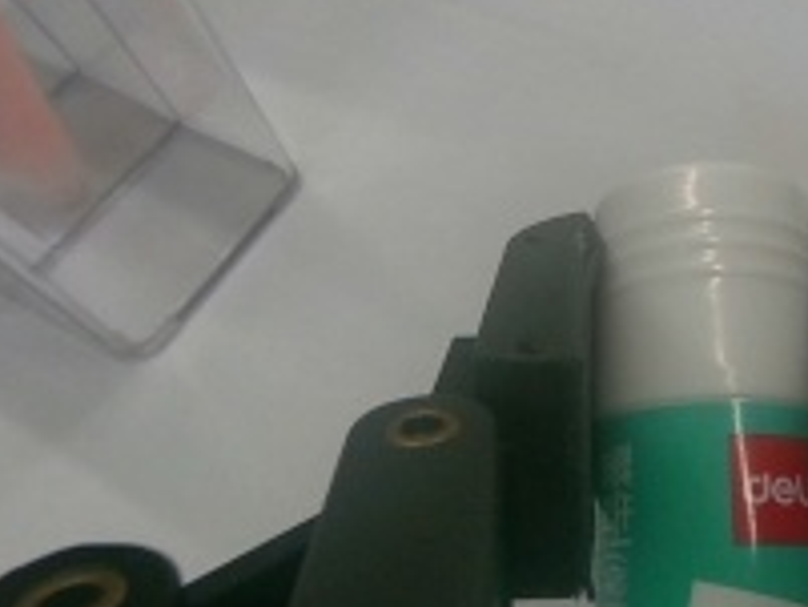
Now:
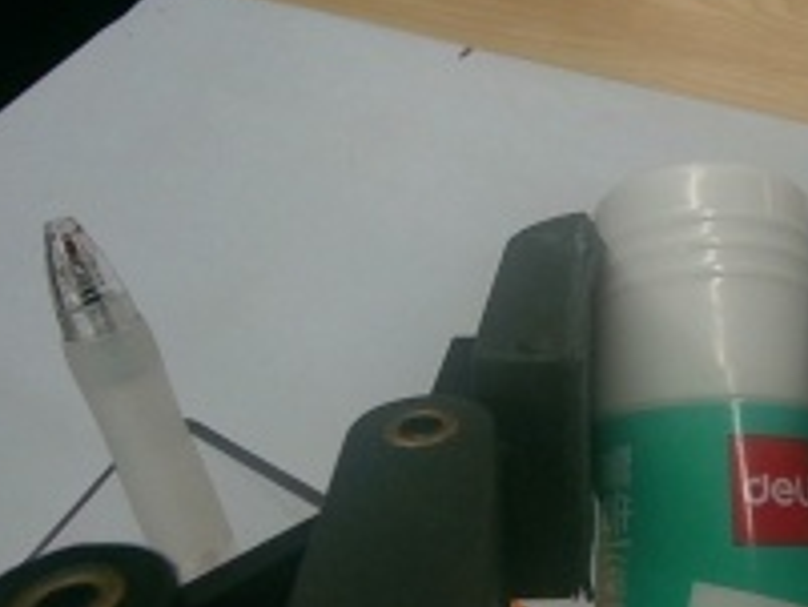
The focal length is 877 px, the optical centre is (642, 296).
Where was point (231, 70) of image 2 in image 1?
out of view
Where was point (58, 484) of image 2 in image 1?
out of view
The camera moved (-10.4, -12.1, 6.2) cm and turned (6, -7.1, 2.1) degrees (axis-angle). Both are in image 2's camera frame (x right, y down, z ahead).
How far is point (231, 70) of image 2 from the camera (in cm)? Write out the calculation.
In image 1: out of view, so can't triangulate
Depth ~ 38.5 cm
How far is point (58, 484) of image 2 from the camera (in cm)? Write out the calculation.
In image 1: out of view, so can't triangulate
Depth ~ 26.4 cm
